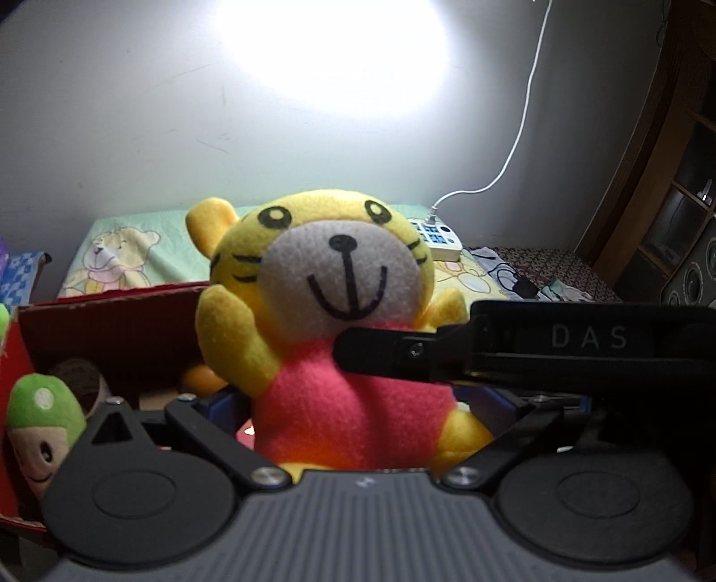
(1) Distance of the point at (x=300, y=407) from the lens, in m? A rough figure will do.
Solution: Roughly 0.12 metres
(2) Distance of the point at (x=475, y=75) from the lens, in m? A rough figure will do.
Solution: Roughly 0.60 metres
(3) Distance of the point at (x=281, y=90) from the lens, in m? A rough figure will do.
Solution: Roughly 0.50 metres
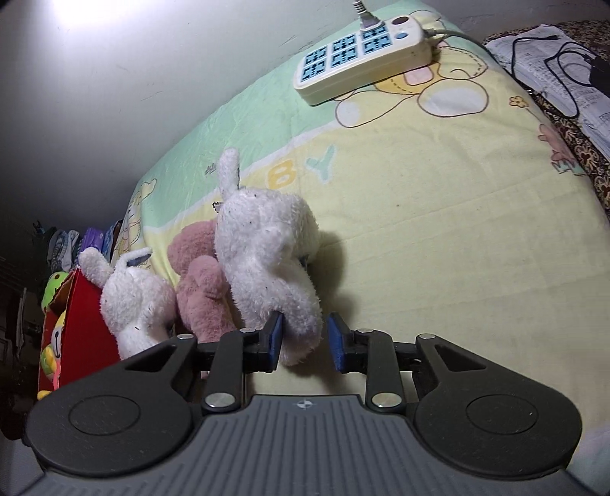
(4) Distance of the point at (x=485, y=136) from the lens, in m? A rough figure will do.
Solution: Roughly 0.17 metres
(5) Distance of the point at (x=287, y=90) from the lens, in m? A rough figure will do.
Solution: Roughly 0.36 metres
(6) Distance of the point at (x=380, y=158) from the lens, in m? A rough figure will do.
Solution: Roughly 0.22 metres
